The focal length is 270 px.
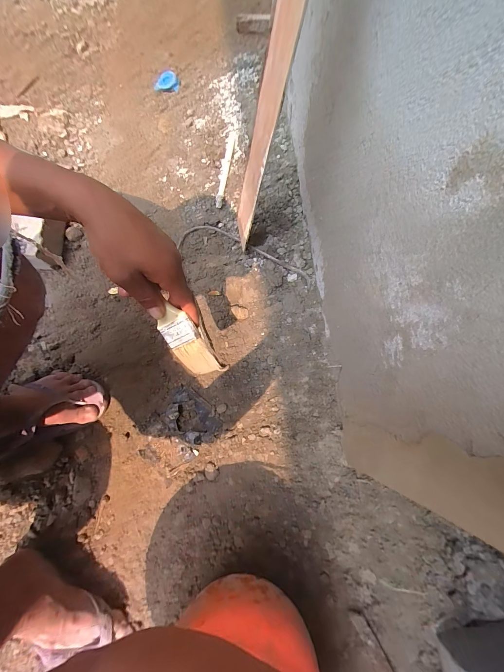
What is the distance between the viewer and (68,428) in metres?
0.533

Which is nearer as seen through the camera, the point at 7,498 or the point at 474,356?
the point at 474,356

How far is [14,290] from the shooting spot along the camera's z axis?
0.234 m

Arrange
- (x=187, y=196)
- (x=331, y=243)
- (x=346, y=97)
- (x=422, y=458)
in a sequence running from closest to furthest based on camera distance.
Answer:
(x=422, y=458) < (x=346, y=97) < (x=331, y=243) < (x=187, y=196)

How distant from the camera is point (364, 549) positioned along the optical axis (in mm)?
431

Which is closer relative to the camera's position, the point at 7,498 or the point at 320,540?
the point at 320,540

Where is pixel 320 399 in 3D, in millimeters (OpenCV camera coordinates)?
(125, 116, 493)

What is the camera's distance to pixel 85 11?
94.5 centimetres

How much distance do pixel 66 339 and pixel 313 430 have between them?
0.556 meters

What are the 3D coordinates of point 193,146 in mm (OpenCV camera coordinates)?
(-146, -477, 682)

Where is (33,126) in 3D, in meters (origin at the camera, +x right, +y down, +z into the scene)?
(-0.618, -0.591, 0.765)

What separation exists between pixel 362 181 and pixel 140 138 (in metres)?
0.672

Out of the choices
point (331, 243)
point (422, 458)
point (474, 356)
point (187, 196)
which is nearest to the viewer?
point (474, 356)

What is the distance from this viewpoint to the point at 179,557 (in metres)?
0.484

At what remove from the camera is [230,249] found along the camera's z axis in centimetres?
61.5

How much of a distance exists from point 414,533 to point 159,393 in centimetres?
50.6

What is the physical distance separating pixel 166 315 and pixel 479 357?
298 millimetres

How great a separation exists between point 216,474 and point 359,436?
0.273 m

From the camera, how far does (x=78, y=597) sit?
437 millimetres

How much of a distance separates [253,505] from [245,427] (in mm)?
135

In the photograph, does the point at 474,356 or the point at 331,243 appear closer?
the point at 474,356

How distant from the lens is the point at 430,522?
1.471 feet

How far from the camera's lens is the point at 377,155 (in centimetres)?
28.4
